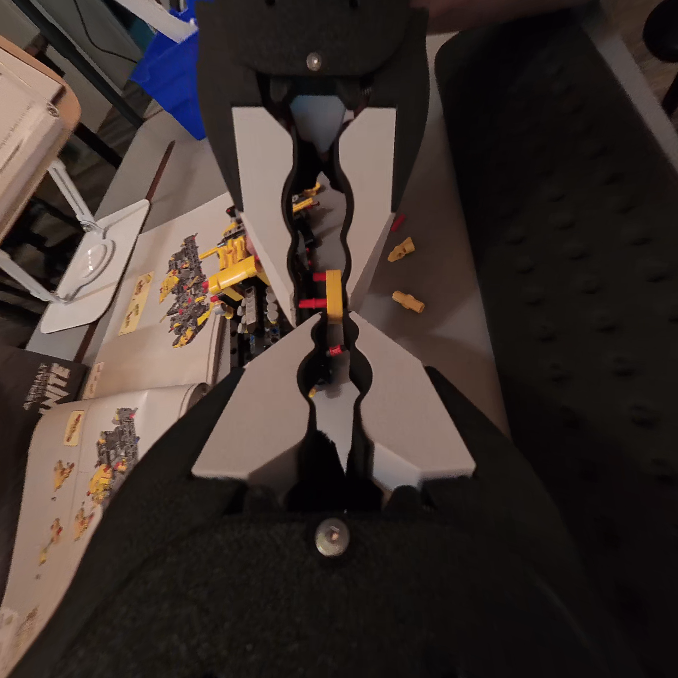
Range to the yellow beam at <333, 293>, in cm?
About 14.8 cm.
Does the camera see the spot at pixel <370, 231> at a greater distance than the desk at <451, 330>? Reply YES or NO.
NO.
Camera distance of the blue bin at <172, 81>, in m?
About 0.395 m.
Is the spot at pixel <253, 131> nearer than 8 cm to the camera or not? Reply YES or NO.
NO.
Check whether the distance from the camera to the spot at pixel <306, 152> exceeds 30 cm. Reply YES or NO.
NO.
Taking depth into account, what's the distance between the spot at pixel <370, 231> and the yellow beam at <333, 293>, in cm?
About 3.5 cm.
